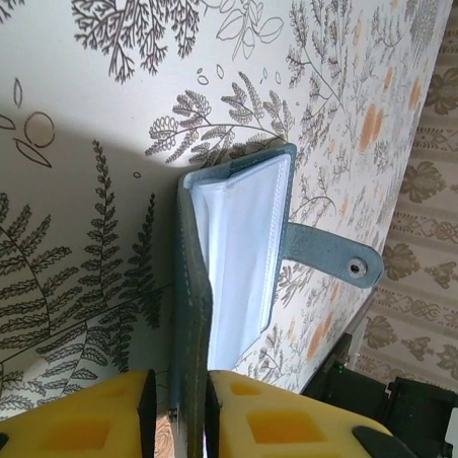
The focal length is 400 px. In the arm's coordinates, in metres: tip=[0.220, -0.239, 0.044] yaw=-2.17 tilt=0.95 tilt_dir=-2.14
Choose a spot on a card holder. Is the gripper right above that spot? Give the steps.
Card holder: pixel (195, 304)
Spot straight below the gripper: (86, 338)
Offset right in the picture ≈ -0.003 m
Offset up in the picture ≈ 0.027 m
Picture right, in the arm's axes = (cos(yaw), sin(yaw)) = (cos(-2.17), sin(-2.17)) = (-0.564, -0.826)
Picture up, in the arm's axes = (-sin(yaw), cos(yaw)) = (0.826, -0.564)
Move = offset right × picture right + offset up × picture up = -0.003 × (-0.564, -0.826) + 0.027 × (0.826, -0.564) = (0.024, -0.013) m
New position = tip + move = (0.220, -0.239) + (0.024, -0.013) = (0.244, -0.252) m
Distance to move = √(0.024² + (-0.013)²) = 0.027 m
Lined up (within 0.02 m)? 0.027 ≥ 0.02, so no
